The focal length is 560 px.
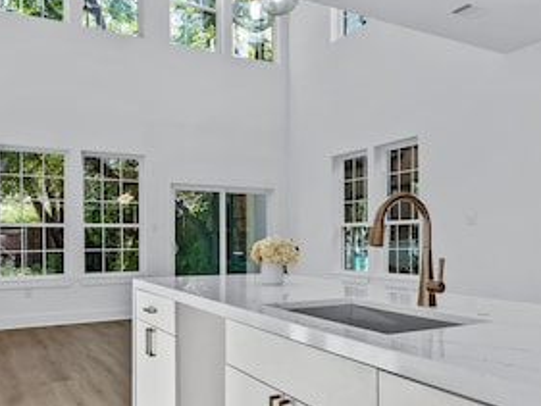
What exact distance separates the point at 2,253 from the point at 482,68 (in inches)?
226

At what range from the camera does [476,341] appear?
114cm

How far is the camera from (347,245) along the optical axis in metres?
7.29

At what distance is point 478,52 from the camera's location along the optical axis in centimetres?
538

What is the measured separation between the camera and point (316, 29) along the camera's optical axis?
7.96 meters

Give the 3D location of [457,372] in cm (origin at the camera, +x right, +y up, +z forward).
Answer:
(32, -29, 90)

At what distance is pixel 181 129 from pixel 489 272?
461 centimetres

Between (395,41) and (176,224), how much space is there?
3.77 meters

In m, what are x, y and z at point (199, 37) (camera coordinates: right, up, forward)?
(-0.98, 2.36, 8.30)

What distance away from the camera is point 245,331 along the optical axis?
177cm

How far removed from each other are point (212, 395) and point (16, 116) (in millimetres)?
5525

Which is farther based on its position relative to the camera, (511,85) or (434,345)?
(511,85)

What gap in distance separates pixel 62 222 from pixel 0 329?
4.67 ft

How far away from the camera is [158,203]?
7.69 meters

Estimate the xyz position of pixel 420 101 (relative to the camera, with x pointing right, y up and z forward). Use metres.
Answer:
(1.67, 1.11, 6.07)

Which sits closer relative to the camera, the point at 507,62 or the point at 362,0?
the point at 362,0

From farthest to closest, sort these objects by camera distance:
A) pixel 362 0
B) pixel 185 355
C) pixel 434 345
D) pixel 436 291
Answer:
pixel 362 0
pixel 185 355
pixel 436 291
pixel 434 345

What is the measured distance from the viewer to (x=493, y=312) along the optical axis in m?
1.58

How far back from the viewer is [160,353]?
2.67m

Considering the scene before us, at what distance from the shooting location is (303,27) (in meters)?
8.30

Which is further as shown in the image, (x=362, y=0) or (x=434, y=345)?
(x=362, y=0)

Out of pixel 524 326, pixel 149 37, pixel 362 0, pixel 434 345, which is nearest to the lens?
pixel 434 345

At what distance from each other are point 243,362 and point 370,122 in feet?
17.8
